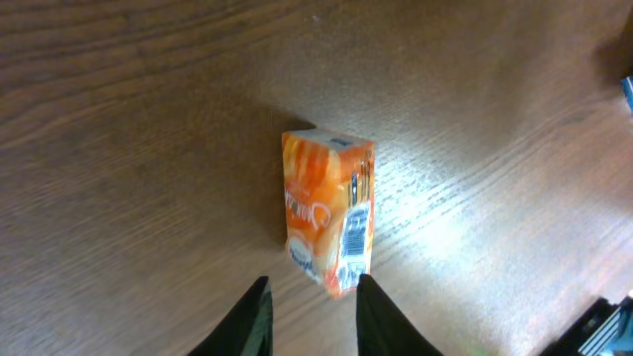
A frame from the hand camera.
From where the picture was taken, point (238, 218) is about 176 mm away.
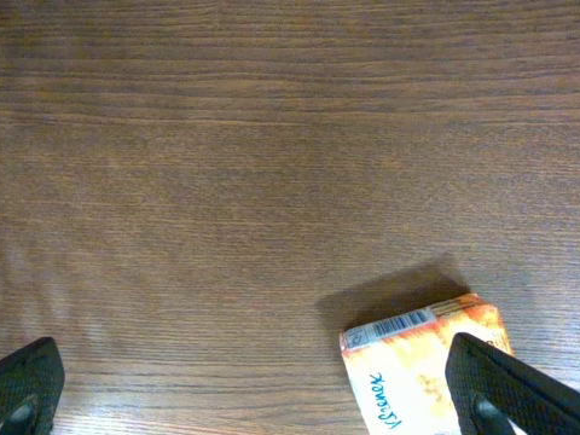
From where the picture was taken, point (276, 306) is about 219 mm away.
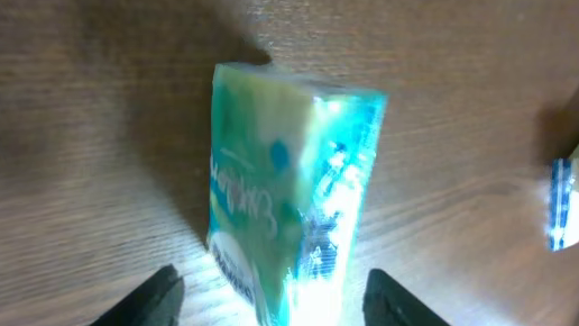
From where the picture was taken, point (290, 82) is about 86 mm away.
